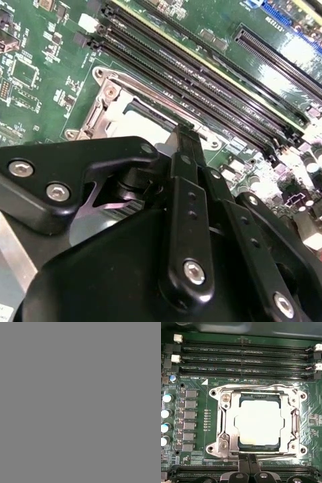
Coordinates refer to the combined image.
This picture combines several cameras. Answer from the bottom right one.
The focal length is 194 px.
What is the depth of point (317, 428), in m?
0.203
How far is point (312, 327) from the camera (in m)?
0.188
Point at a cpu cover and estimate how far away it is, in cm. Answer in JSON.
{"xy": [259, 392], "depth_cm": 19.8}
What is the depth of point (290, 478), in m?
0.106
